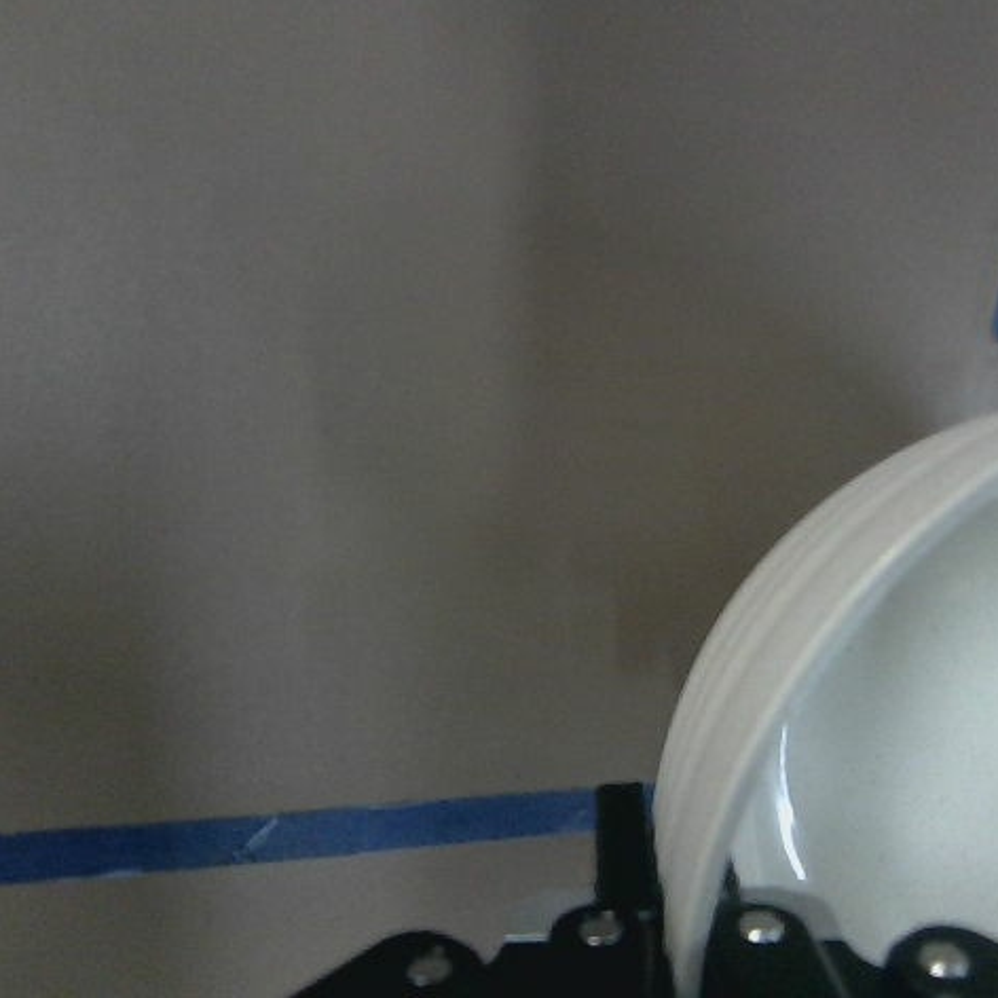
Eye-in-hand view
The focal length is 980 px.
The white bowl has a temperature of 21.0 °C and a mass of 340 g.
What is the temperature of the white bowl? 21.0 °C
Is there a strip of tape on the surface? Yes, a strip of tape runs across the surface.
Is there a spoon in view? No, there is no spoon in view.
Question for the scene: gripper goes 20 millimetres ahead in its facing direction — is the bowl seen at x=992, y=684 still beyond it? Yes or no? Yes
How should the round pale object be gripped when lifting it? Gently by the rim, keeping it level.
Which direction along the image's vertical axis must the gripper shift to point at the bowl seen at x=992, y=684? up
